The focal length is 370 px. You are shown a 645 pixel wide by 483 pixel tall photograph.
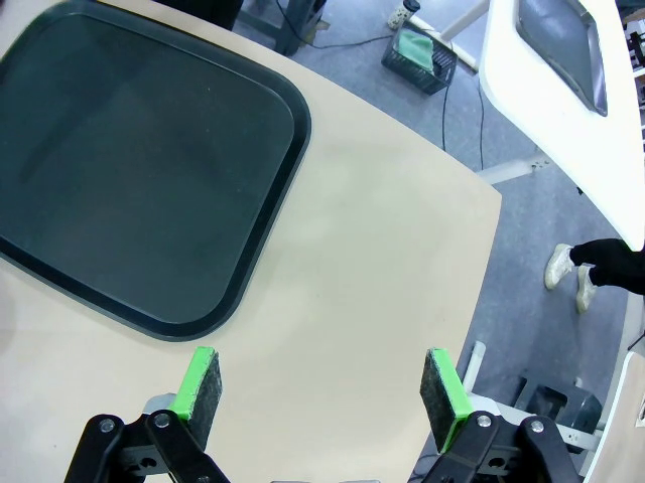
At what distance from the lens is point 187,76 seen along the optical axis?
305mm

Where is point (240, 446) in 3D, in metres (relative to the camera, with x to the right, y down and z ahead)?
(-0.078, 0.185, 0.301)

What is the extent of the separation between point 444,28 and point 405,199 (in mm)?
1682

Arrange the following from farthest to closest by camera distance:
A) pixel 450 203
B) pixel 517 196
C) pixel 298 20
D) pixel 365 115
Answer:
1. pixel 517 196
2. pixel 298 20
3. pixel 450 203
4. pixel 365 115

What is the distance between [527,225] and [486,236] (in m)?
1.41

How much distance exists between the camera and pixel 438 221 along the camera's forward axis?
39.0 cm

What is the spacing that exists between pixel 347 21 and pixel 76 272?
1526 millimetres

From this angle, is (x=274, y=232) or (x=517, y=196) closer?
(x=274, y=232)

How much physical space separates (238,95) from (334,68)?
1157 mm

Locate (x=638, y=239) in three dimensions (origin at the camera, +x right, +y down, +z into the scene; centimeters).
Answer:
(71.1, -2.3, 59.7)

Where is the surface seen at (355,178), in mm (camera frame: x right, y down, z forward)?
(32, -72, 358)

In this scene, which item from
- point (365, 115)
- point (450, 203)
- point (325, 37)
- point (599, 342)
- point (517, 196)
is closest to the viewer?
point (365, 115)

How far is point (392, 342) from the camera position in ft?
1.18

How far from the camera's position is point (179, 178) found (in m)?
0.30

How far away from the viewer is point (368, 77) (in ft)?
4.48

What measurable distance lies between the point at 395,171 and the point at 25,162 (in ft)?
1.23

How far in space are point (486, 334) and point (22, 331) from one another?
158.9 cm

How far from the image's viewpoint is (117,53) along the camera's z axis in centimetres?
28.2

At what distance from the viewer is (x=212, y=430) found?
294 millimetres

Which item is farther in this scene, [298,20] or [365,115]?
[298,20]

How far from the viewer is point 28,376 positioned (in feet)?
0.78

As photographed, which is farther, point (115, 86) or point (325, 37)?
point (325, 37)

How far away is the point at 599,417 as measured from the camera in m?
1.22
